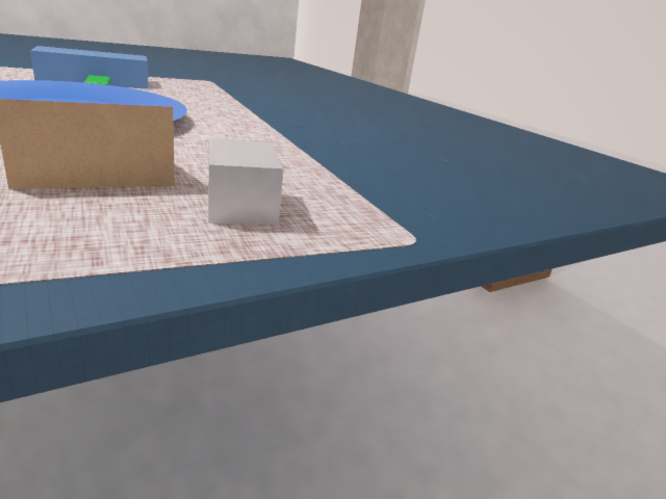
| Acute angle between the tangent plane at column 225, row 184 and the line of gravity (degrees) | 0° |
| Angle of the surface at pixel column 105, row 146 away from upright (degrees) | 0° |
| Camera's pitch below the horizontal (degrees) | 26° |
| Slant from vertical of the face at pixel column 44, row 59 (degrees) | 0° |
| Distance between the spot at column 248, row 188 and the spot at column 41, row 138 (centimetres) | 14.2 cm |
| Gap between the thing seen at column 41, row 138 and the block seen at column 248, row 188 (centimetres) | 2.5 cm |
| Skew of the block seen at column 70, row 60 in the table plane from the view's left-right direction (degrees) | 21° |
